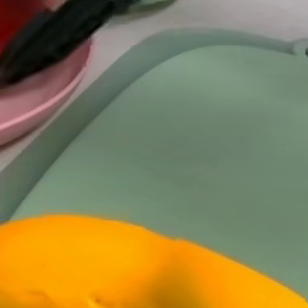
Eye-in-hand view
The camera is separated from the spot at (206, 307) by 151 millimeters.
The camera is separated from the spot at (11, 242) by 162 millimeters.
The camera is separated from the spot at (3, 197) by 219 millimeters.
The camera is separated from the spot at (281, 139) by 273 millimeters.
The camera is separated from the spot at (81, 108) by 271 millimeters.
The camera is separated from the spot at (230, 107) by 289 millimeters.
